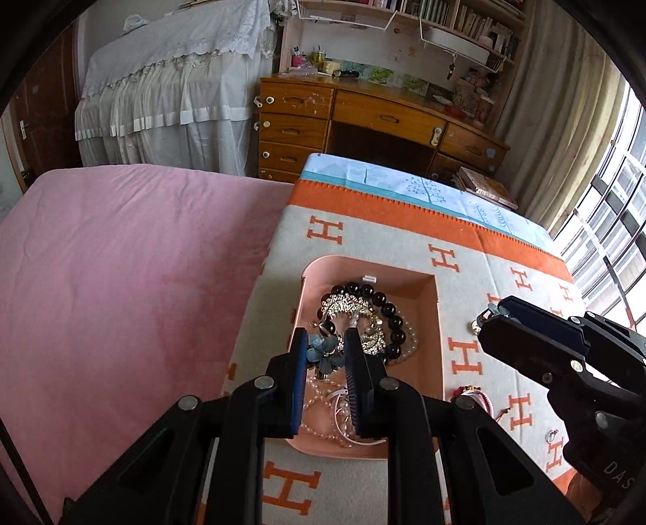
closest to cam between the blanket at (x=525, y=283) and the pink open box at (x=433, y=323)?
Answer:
the pink open box
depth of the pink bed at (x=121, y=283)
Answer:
369 mm
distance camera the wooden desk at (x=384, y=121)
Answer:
902 mm
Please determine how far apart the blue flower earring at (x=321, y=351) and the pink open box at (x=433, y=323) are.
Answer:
143 mm
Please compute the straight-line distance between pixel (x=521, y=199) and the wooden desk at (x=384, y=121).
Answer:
689 mm
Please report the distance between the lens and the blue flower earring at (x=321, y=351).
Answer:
120 mm
